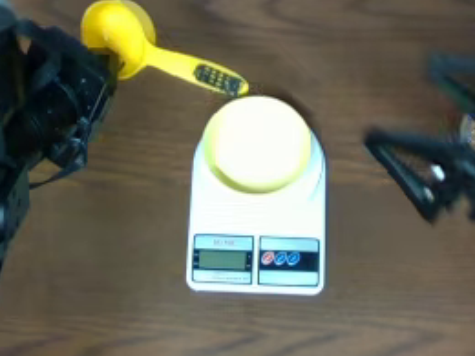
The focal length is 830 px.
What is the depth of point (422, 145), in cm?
55.8
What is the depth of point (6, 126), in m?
0.576
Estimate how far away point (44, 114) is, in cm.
60.6
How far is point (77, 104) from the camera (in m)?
0.637
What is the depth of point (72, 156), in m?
0.679
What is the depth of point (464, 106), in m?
0.652
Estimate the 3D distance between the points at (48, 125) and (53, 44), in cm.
6.4
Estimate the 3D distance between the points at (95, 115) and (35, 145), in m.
0.081
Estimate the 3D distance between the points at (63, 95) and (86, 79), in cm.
2.2
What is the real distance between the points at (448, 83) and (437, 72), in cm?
1.3
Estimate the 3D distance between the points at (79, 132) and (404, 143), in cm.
25.2
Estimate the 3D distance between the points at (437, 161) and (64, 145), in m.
0.293
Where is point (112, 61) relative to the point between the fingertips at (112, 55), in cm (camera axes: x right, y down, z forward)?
0.2, 0.9, -1.8
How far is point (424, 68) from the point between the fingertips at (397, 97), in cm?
4.8
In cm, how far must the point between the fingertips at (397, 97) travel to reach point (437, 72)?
4.9
